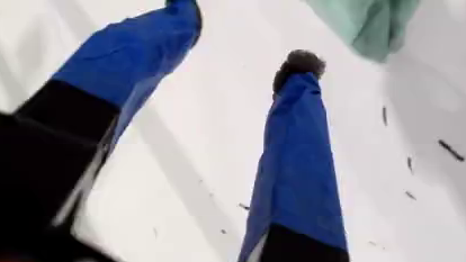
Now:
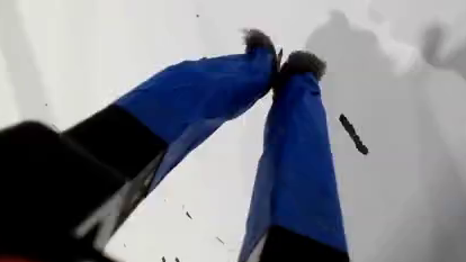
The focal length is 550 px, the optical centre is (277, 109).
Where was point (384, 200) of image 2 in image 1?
out of view
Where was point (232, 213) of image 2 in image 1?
[374, 219]
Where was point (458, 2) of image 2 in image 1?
out of view
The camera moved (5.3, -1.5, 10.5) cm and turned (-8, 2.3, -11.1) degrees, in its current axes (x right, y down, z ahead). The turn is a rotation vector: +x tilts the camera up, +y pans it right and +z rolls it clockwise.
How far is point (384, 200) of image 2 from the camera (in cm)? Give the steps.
In image 1: out of view, so can't triangulate
Depth: about 18.4 cm
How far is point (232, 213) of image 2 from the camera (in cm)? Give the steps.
In image 1: (374, 219)
Lens distortion: small
Without the rotation = (374, 219) rotated by (8, -2.3, 11.1) degrees = (335, 155)
Parallax in x = 335 - 232 = 103 px
Pixels from centre = 335 - 277 = 58 px
Depth = (focal length * move right - pixels from centre * move ahead) / parallax = (550 * 5.3 - 58 * 10.5) / 103 = (2915 - 609) / 103 = 2306 / 103 = 22.4 cm
